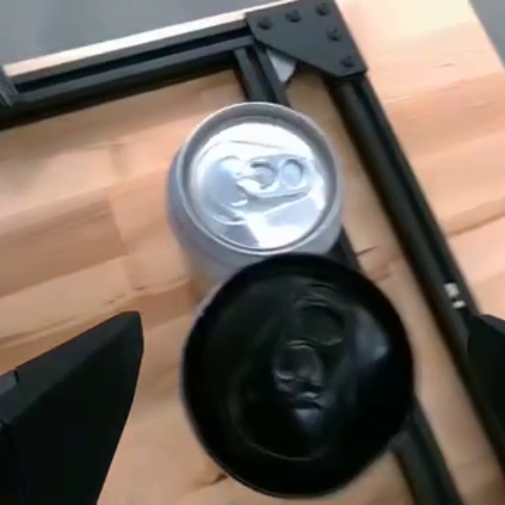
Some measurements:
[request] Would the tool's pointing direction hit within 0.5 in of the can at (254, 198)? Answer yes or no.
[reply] no
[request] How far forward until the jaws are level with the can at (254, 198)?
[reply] 4.7 cm
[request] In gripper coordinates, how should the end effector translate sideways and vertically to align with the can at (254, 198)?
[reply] left: 1.7 cm, then up: 2.0 cm
